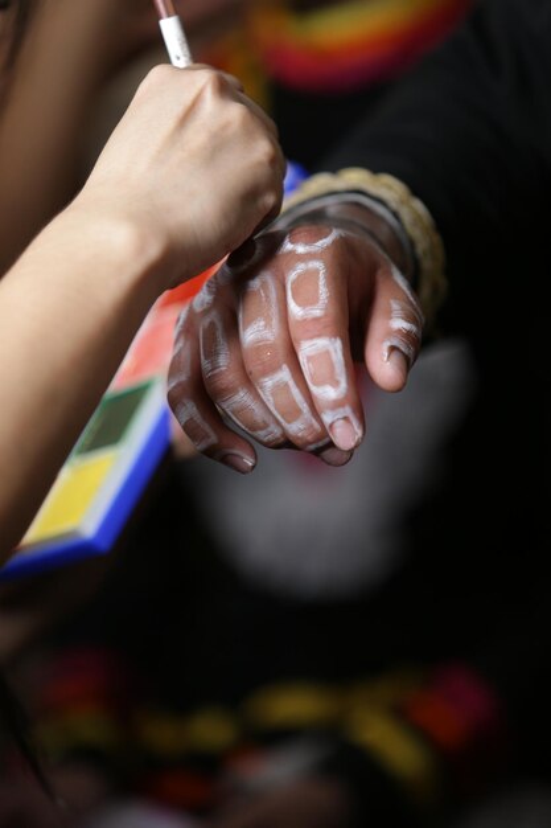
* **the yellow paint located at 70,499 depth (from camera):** 27 inches
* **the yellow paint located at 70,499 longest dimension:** 2 inches
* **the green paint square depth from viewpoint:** 28 inches
